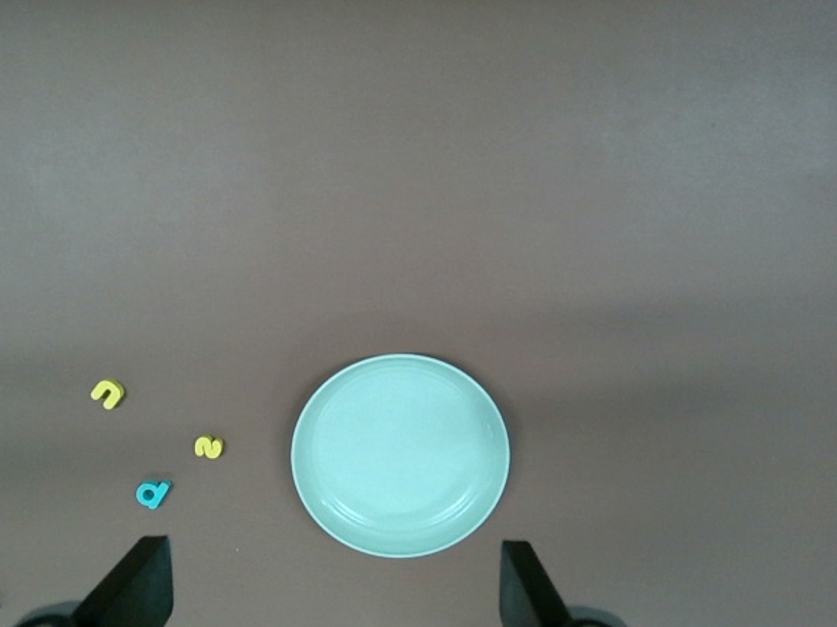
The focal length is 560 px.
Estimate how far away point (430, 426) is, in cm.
52.1
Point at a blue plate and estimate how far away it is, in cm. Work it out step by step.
Pixel: (401, 444)
Edge pixels: (292, 455), (509, 455)
Size in pixels = 509 - 292 = 217 px
Actual size: about 19.7 cm
Distance = focal length * actual size / size in pixels = 560 * 19.7 / 217 = 50.8 cm
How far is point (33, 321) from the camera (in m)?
0.507
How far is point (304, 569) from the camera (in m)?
0.559
